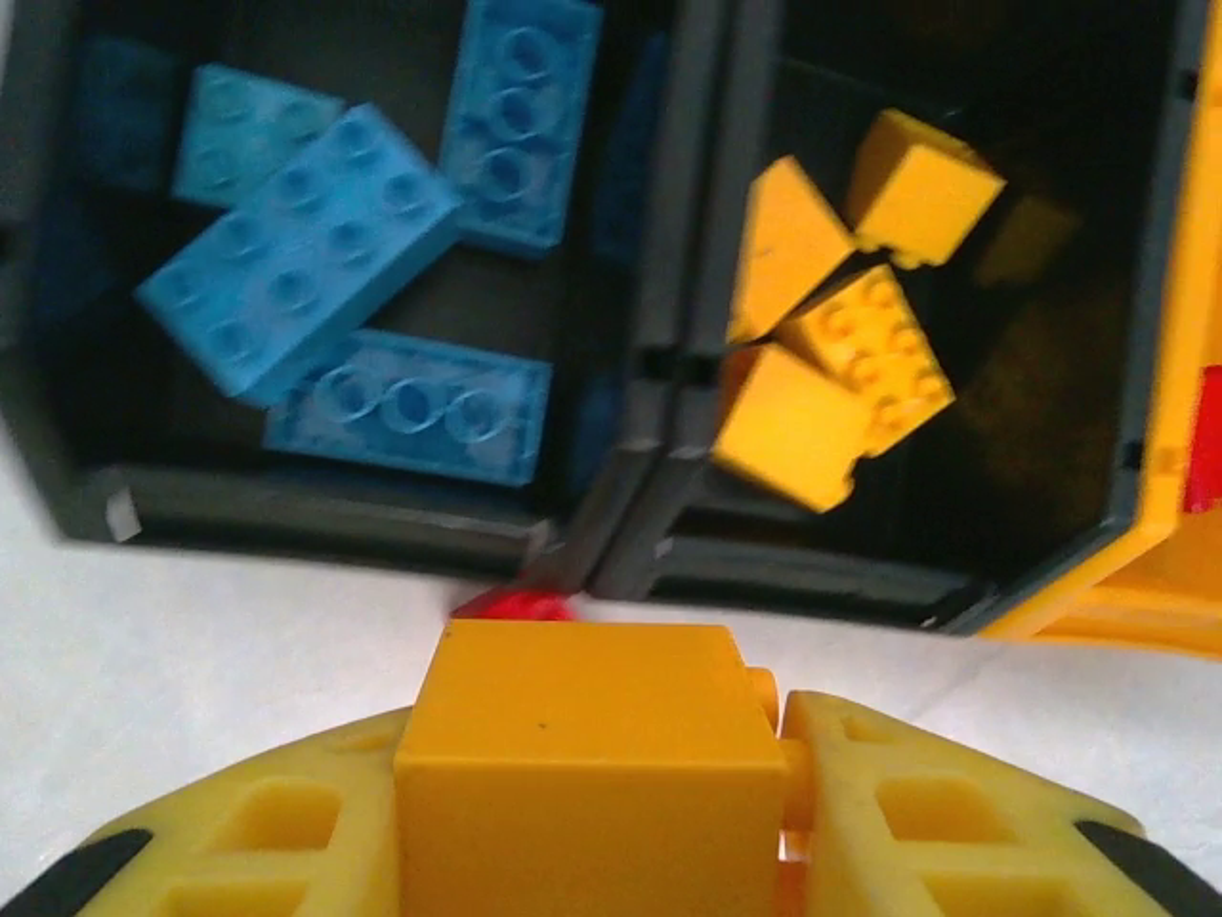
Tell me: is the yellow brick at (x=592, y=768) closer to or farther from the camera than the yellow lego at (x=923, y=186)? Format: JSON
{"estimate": "closer"}
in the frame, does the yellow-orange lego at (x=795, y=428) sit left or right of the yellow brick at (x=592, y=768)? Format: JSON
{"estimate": "right"}
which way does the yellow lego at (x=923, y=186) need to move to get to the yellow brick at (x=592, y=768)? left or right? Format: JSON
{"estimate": "left"}
